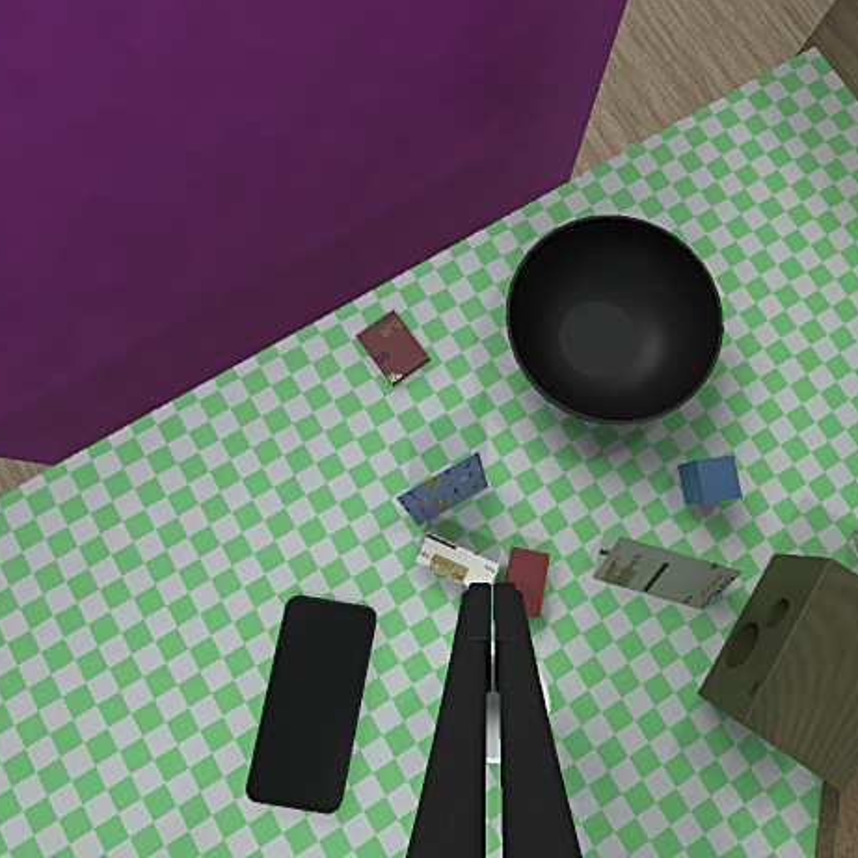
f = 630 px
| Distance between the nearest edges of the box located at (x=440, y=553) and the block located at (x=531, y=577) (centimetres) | 0.8 cm |
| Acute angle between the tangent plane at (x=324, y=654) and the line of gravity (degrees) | 90 degrees |
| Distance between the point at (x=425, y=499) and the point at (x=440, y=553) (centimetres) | 4.8 cm |
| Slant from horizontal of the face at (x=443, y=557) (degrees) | 0 degrees |
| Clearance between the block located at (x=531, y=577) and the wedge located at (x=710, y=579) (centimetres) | 4.0 cm |
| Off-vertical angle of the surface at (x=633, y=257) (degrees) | 35 degrees |
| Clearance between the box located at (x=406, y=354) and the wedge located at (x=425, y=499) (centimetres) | 9.3 cm |
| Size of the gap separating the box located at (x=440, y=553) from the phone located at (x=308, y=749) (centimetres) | 5.1 cm |
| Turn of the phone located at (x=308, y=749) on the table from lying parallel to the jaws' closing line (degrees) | 80 degrees |
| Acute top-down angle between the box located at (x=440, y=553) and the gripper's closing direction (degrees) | 24 degrees |
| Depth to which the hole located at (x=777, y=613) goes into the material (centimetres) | 1.0 cm |
